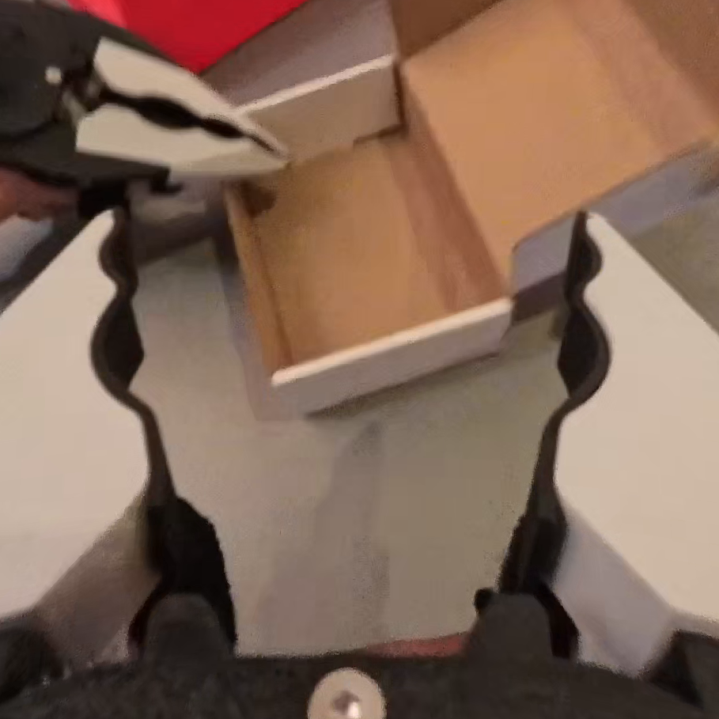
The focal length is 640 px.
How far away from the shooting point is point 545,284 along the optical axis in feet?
0.884

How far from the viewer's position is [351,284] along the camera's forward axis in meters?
0.334

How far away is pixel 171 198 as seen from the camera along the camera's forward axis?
37.0 centimetres

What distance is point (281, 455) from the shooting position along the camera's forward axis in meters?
0.310

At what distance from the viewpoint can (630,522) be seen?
71 mm

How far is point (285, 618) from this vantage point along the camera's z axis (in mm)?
286
